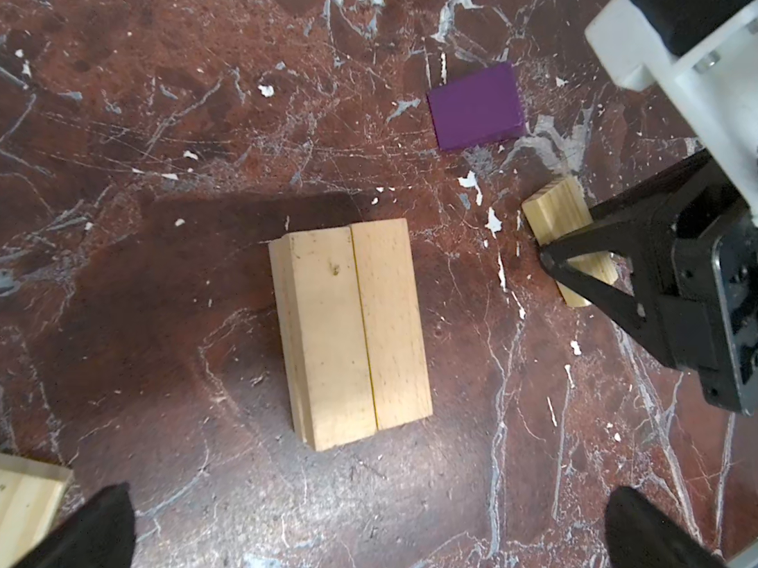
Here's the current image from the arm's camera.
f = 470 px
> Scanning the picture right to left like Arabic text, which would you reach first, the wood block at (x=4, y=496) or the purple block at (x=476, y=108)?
the purple block
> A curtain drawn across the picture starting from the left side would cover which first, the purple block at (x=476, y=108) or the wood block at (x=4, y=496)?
the wood block
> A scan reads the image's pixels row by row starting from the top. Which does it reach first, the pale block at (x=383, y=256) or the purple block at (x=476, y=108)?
the purple block
